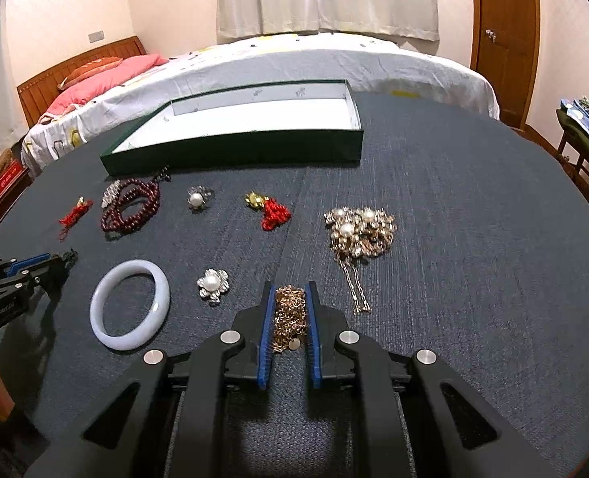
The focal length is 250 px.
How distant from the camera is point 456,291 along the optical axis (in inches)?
5.18

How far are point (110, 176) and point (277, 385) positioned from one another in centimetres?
34.3

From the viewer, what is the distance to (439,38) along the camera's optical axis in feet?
3.890

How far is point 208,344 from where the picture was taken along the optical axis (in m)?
0.072

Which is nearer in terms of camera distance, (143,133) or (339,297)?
(339,297)

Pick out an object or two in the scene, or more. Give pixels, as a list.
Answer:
- crumpled gold chain (288, 316)
- smooth white ring-shaped bangle (130, 304)

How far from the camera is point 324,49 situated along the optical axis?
17.45 inches

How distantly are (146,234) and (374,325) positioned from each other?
0.190 meters

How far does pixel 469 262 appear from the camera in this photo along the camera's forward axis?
0.144 meters

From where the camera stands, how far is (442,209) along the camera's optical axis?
0.181 meters

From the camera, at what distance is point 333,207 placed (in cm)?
19.1

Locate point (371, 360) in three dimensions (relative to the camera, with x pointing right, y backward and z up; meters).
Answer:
(0.023, -0.066, -0.037)

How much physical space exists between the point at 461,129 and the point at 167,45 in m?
2.389

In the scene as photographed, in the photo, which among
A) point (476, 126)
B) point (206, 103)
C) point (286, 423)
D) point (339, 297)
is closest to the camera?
point (286, 423)

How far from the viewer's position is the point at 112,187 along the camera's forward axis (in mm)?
236

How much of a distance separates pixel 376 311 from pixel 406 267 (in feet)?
0.124

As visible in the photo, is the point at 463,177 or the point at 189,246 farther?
the point at 463,177

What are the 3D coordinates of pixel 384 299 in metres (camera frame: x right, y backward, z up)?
(0.052, -0.136, -0.035)
